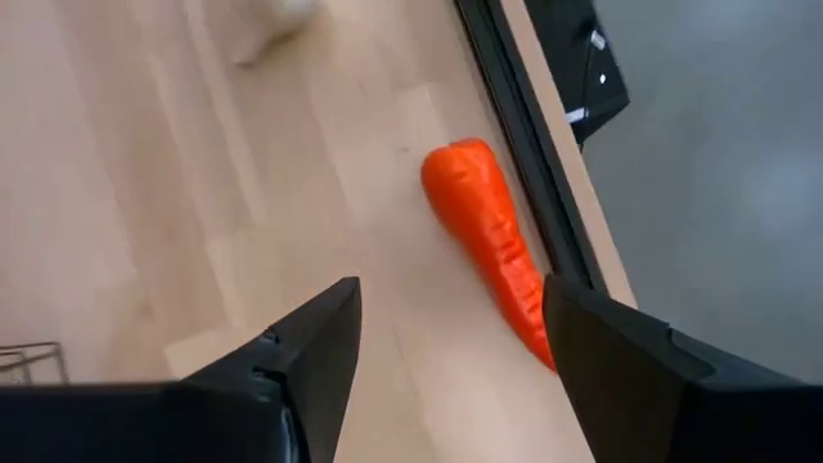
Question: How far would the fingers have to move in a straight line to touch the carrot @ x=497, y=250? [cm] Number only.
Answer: 11

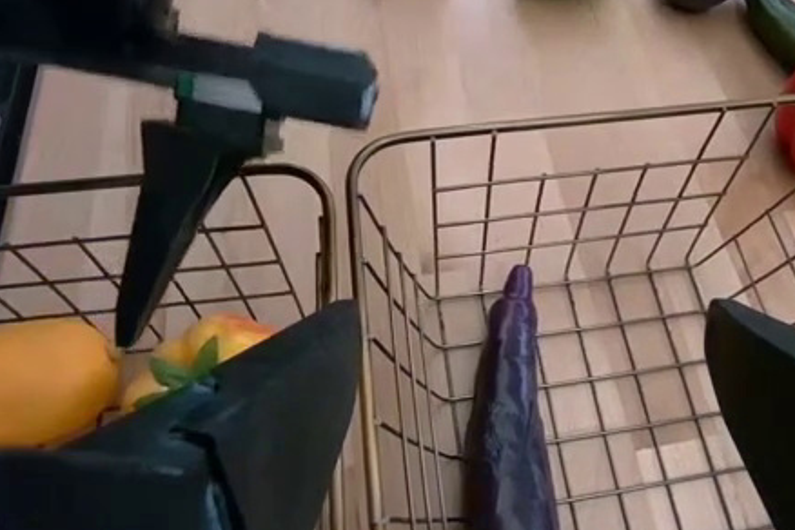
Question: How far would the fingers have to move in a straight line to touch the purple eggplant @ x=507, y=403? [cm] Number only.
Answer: 18

